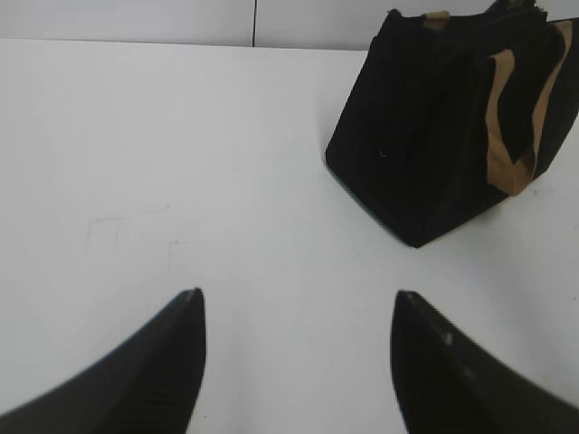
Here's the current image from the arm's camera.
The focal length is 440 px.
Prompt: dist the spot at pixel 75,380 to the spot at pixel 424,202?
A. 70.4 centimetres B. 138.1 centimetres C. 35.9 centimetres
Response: C.

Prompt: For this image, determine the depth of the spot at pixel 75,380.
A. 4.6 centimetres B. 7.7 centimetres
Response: B.

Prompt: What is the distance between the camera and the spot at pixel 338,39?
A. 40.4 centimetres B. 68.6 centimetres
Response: B.

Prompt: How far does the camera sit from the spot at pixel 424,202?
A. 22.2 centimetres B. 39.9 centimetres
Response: B.

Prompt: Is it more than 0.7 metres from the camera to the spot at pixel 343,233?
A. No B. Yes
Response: A.

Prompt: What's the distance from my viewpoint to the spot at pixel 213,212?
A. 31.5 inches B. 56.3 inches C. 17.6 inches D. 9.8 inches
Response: C.

